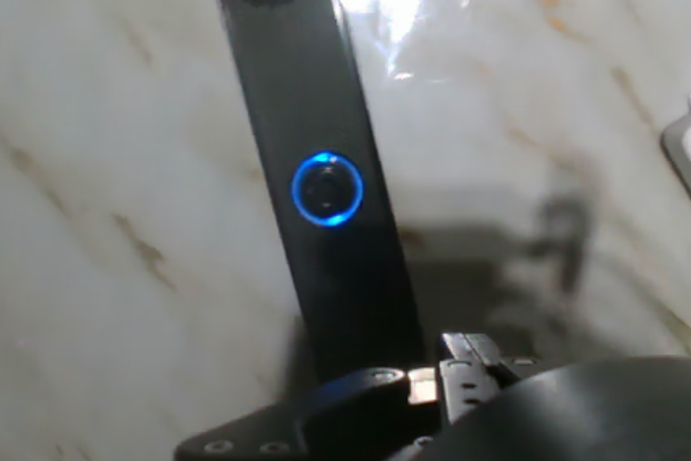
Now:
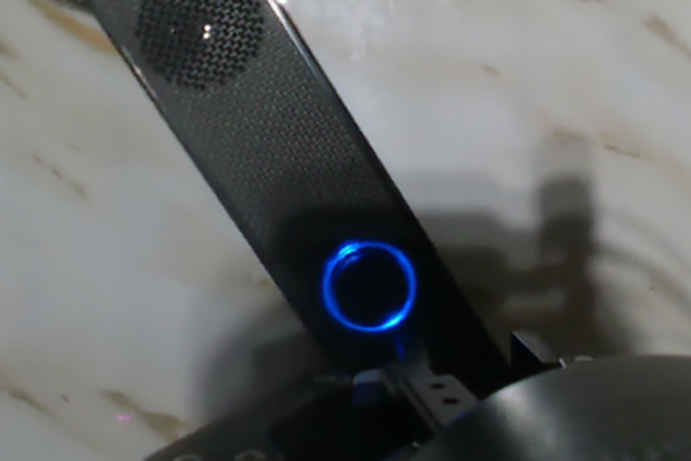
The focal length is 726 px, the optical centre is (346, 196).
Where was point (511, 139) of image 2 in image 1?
[479, 125]
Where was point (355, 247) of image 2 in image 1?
[324, 157]
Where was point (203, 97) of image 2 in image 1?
[255, 13]
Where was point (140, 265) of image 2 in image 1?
[175, 126]
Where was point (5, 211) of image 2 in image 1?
[93, 54]
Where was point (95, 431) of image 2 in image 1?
[103, 236]
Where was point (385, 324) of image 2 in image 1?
[331, 218]
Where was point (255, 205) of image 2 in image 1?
[267, 101]
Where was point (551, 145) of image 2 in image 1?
[508, 140]
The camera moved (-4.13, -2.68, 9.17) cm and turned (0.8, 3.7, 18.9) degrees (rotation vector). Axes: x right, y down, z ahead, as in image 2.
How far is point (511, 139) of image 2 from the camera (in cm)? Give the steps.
Match in image 1: (479, 125)
Lens distortion: small
Without the rotation = (479, 125) rotated by (-0.8, -3.7, -18.9) degrees = (404, 104)
Disparity in x = 404 - 511 = -107 px
Pixels from centre = 404 - 346 = 58 px
Depth = (focal length * move right - pixels from centre * move ahead) / disparity = (726 * (-4.13) - 58 * 9.17) / (-107) = (-2998.38 - 531.86) / (-107) = -3530.24 / (-107) = 33.0 cm
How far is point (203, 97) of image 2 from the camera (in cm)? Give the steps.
Match in image 1: (255, 13)
Lens distortion: small
Without the rotation = (255, 13) rotated by (-0.8, -3.7, -18.9) degrees = (155, 69)
Disparity in x = 155 - 203 = -48 px
Pixels from centre = 155 - 346 = -191 px
Depth = (focal length * move right - pixels from centre * move ahead) / disparity = (726 * (-4.13) - (-191) * 9.17) / (-48) = (-2998.38 - (-1751.47)) / (-48) = -1246.91 / (-48) = 26.0 cm
